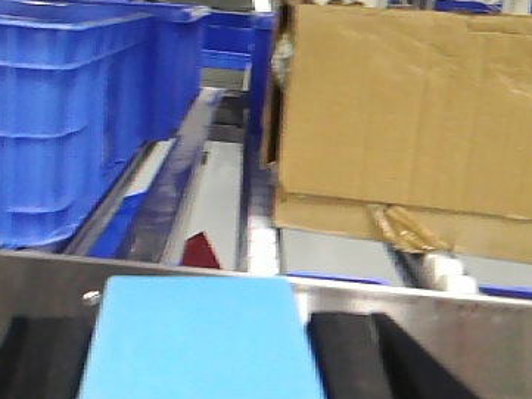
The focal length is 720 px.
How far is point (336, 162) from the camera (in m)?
0.60
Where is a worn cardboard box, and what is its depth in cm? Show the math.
Position in the image: (501, 136)
Endpoints: (462, 250), (474, 16)
Span in pixels = √((474 - 462)² + (250 - 16)²) = 234 px
Real span ≈ 19.2 cm
Distance = focal length · real span / span in pixels = 720 · 19.2 / 234 = 59.1 cm
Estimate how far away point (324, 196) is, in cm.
61.6
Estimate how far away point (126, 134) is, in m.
0.75
